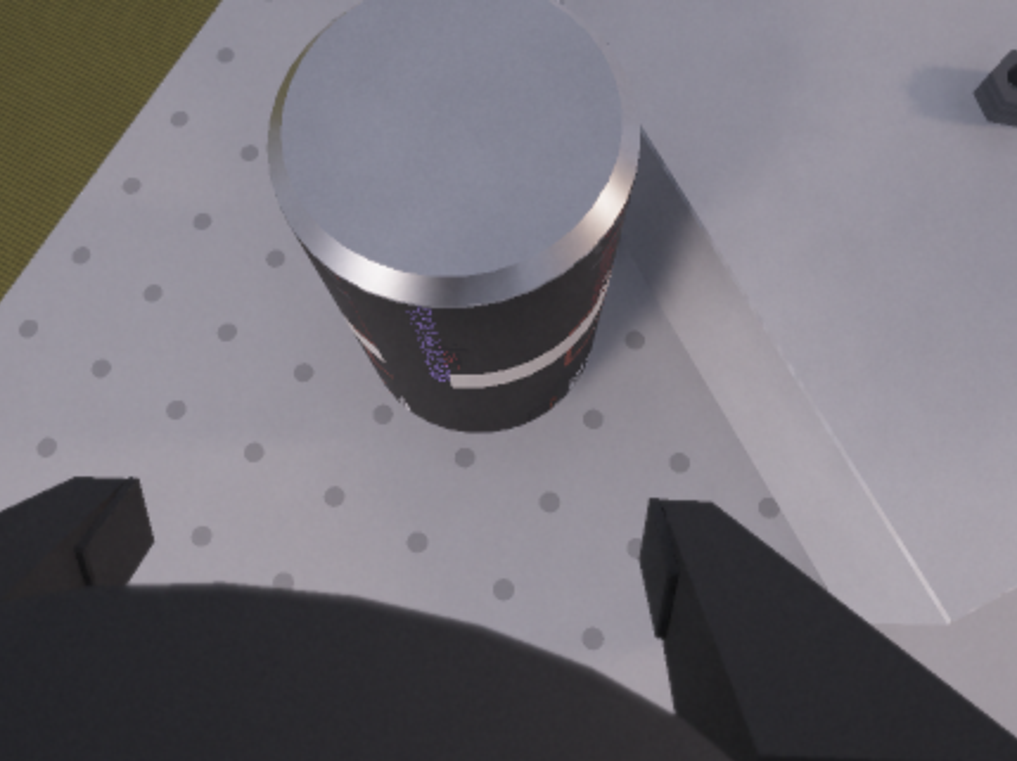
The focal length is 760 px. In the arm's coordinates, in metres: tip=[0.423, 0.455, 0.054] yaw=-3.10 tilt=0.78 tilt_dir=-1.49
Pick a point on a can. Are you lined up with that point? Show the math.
Can: at (461, 195)
Going straight down, the gripper lands at: (466, 573)
Offset right in the image ~ 0.004 m
Offset up in the image ~ 0.064 m
Image right, in the arm's axes = (cos(yaw), sin(yaw)) = (cos(-3.10), sin(-3.10)) = (-0.999, -0.042)
Image up, in the arm's axes = (-sin(yaw), cos(yaw)) = (0.042, -0.999)
Move = offset right * image right + offset up * image up = 0.004 * (-0.999, -0.042) + 0.064 * (0.042, -0.999) = (-0.001, -0.064) m
Goal = tip + move = (0.423, 0.455) + (-0.001, -0.064) = (0.422, 0.391) m
Distance to move = sqrt((-0.001)**2 + (-0.064)**2) = 0.064 m
Lined up (within 0.02 m)? 0.064 >= 0.02, so no
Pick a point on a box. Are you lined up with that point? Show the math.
Box: at (956, 269)
Going straight down, the gripper lands at: (466, 573)
Offset right in the image ~ 0.125 m
Offset up in the image ~ 0.078 m
Image right, in the arm's axes = (cos(yaw), sin(yaw)) = (cos(-3.10), sin(-3.10)) = (-0.999, -0.042)
Image up, in the arm's axes = (-sin(yaw), cos(yaw)) = (0.042, -0.999)
Move = offset right * image right + offset up * image up = 0.125 * (-0.999, -0.042) + 0.078 * (0.042, -0.999) = (-0.122, -0.083) m
Goal = tip + move = (0.423, 0.455) + (-0.122, -0.083) = (0.301, 0.372) m
Distance to move = sqrt((-0.122)**2 + (-0.083)**2) = 0.148 m
Lined up (within 0.02 m)? 0.148 >= 0.02, so no
